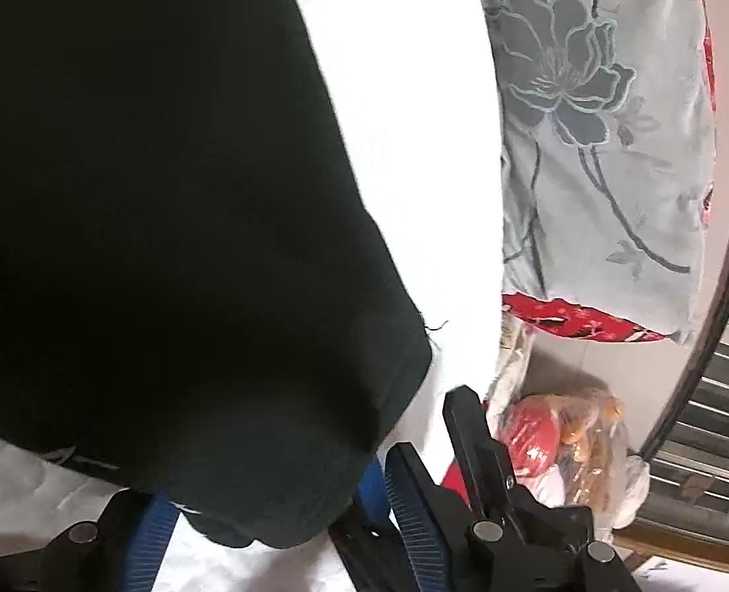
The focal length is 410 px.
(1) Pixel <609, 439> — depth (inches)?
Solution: It's about 32.3 in away.
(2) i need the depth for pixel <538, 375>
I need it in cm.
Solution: The depth is 101.3 cm.
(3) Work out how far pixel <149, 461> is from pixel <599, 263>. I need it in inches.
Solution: It comes to 17.3 in.
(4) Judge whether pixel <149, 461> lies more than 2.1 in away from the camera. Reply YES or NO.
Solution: YES
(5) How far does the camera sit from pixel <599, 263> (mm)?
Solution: 388 mm.
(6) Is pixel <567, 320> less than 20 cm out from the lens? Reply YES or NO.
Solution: NO
